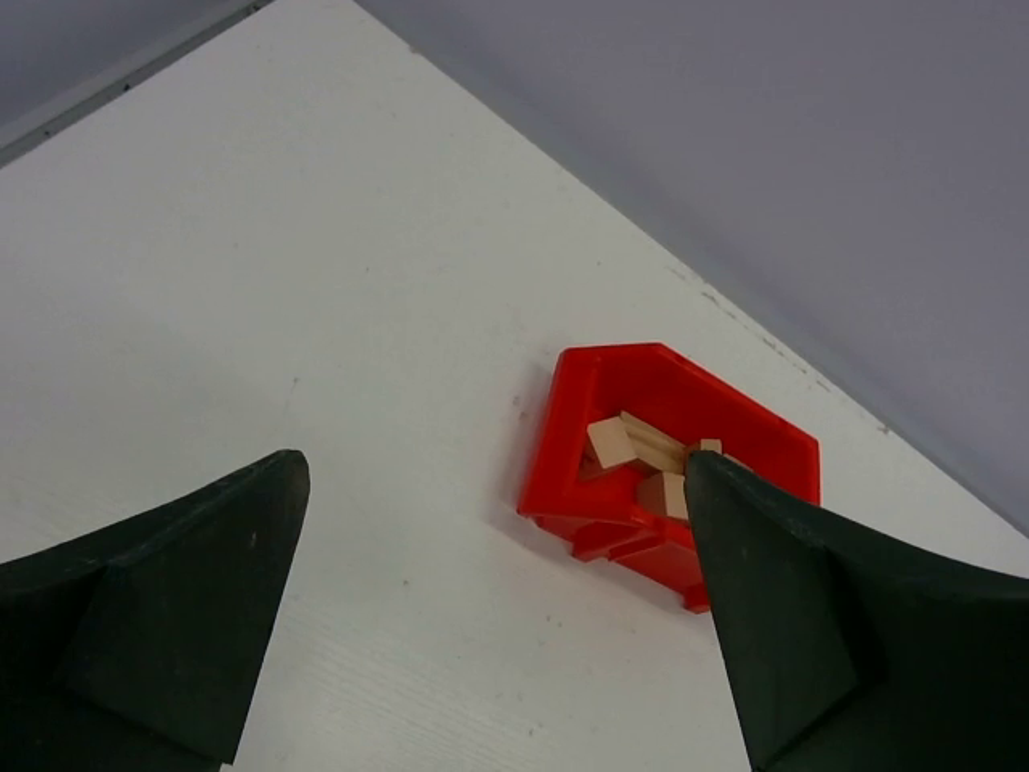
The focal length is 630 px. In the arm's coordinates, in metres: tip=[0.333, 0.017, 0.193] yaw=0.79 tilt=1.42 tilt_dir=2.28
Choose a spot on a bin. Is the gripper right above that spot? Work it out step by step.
Bin: pixel (566, 467)
Going straight down, the gripper lands at: (311, 637)
Offset right in the image ≈ 0.113 m
Offset up in the image ≈ 0.091 m
Image right, in the arm's axes = (cos(yaw), sin(yaw)) = (cos(0.79), sin(0.79)) = (0.704, 0.710)
Image up, in the arm's axes = (-sin(yaw), cos(yaw)) = (-0.710, 0.704)
Move = offset right × image right + offset up × image up = 0.113 × (0.704, 0.710) + 0.091 × (-0.710, 0.704) = (0.015, 0.144) m
New position = tip + move = (0.333, 0.017) + (0.015, 0.144) = (0.348, 0.161) m
Distance to move = √(0.015² + 0.144²) = 0.145 m
Lined up (within 0.02 m)? 0.145 ≥ 0.02, so no
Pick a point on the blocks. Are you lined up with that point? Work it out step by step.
Blocks: pixel (631, 444)
Going straight down, the gripper lands at: (311, 637)
Offset right in the image ≈ 0.170 m
Offset up in the image ≈ 0.125 m
Image right, in the arm's axes = (cos(yaw), sin(yaw)) = (cos(0.79), sin(0.79)) = (0.704, 0.710)
Image up, in the arm's axes = (-sin(yaw), cos(yaw)) = (-0.710, 0.704)
Move = offset right × image right + offset up × image up = 0.170 × (0.704, 0.710) + 0.125 × (-0.710, 0.704) = (0.031, 0.209) m
New position = tip + move = (0.333, 0.017) + (0.031, 0.209) = (0.364, 0.226) m
Distance to move = √(0.031² + 0.209²) = 0.211 m
Lined up (within 0.02 m)? 0.211 ≥ 0.02, so no
